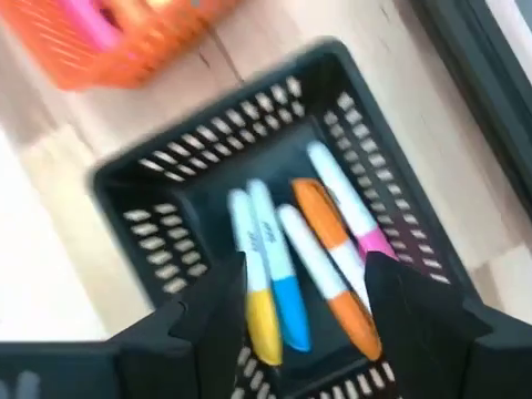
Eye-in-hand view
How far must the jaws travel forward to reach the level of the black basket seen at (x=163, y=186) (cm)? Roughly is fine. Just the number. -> 7
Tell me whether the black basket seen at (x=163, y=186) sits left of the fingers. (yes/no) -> yes
